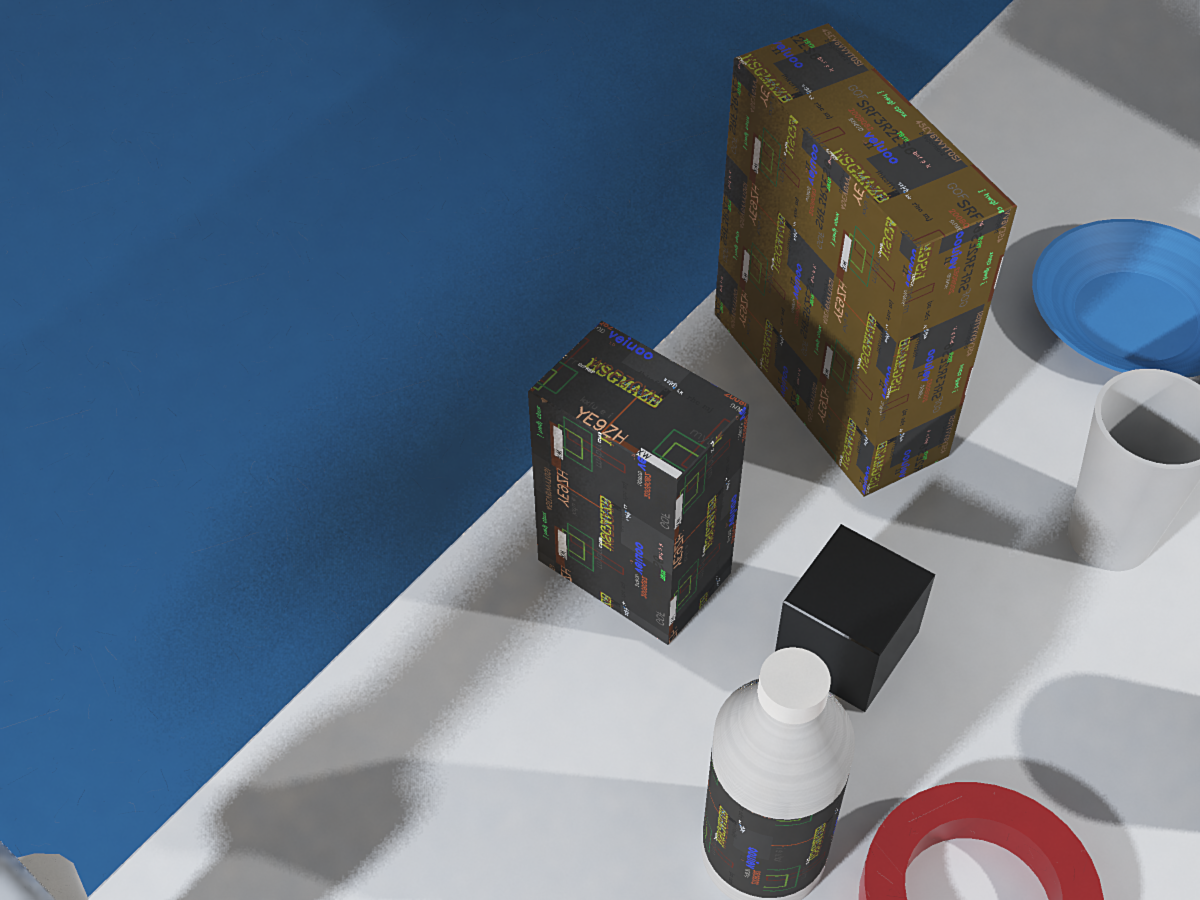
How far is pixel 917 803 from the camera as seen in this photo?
2.651 ft

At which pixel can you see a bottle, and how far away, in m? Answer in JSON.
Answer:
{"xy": [776, 780], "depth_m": 0.700}

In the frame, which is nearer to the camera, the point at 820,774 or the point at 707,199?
the point at 820,774

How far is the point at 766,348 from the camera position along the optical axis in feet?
3.27

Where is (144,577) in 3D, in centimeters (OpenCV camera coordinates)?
(-49.1, 13.7, 172.6)

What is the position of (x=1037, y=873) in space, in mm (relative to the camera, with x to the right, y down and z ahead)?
(220, 213, 807)

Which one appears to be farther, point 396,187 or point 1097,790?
point 396,187

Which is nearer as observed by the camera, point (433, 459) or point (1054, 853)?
point (1054, 853)

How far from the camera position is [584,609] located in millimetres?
908

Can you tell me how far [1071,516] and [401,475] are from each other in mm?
1014

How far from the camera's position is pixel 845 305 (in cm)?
88.1

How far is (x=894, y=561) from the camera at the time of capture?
0.85 m

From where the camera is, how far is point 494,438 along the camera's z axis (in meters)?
1.84

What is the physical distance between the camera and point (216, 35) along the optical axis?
2297 millimetres

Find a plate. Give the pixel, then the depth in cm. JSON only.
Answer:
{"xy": [1124, 294], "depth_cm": 105.1}

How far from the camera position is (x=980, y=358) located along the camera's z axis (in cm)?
102.3

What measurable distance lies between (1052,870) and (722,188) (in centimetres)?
142.0

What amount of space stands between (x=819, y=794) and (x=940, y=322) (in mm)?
279

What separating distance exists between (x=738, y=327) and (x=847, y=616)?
25.2 cm
